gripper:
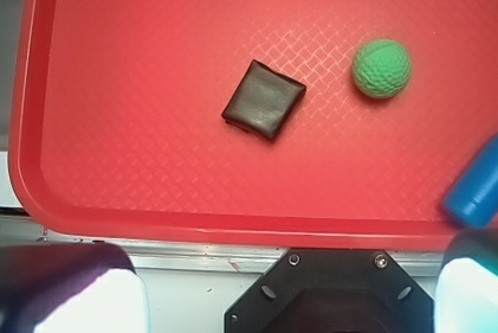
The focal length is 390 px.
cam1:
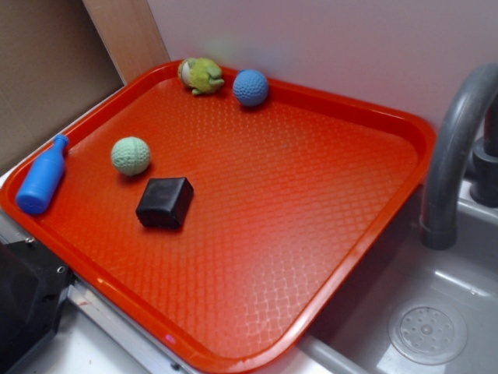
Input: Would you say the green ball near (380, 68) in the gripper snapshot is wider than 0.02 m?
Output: Yes
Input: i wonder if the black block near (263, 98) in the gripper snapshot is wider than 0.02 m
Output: Yes
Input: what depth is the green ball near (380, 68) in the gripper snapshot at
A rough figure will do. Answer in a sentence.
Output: The picture puts the green ball near (380, 68) in the gripper snapshot at a depth of 0.26 m.
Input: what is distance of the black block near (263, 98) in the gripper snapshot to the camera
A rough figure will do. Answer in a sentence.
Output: The black block near (263, 98) in the gripper snapshot has a depth from the camera of 0.28 m.
